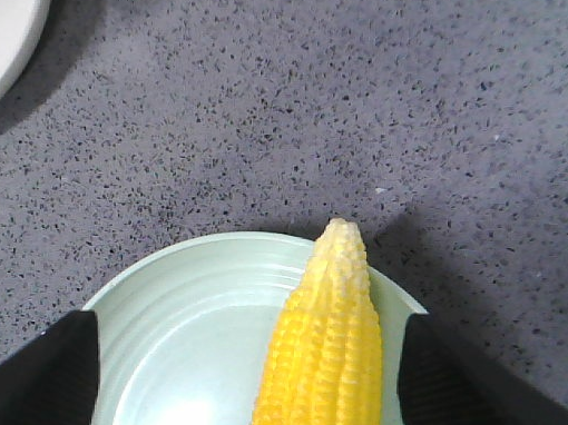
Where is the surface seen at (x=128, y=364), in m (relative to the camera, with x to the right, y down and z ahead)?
(-0.071, 0.069, 0.249)

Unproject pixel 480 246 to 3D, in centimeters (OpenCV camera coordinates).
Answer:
(8.3, 1.4, 23.8)

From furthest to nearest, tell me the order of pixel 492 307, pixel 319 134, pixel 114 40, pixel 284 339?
1. pixel 114 40
2. pixel 319 134
3. pixel 492 307
4. pixel 284 339

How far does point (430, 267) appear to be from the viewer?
240 mm

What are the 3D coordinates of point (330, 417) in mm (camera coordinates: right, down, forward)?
(13, 56, 150)

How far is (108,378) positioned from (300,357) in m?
0.13

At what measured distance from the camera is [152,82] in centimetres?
27.5

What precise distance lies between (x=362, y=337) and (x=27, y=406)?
0.10m

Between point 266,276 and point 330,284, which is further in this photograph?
point 266,276

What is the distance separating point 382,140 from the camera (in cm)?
25.1

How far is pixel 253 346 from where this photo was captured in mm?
244

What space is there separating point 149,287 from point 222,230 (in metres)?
0.04

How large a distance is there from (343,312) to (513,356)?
104 millimetres

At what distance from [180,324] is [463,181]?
0.460 feet

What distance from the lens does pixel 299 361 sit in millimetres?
156

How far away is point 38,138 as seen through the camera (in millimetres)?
291

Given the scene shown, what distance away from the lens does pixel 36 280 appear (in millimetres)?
276

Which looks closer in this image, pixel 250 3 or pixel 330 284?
pixel 330 284

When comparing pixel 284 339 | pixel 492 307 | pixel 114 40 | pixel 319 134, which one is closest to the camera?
pixel 284 339

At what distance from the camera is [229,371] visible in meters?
0.25

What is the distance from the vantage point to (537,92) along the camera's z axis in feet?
0.80

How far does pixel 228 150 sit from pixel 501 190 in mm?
123

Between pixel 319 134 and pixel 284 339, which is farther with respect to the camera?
pixel 319 134
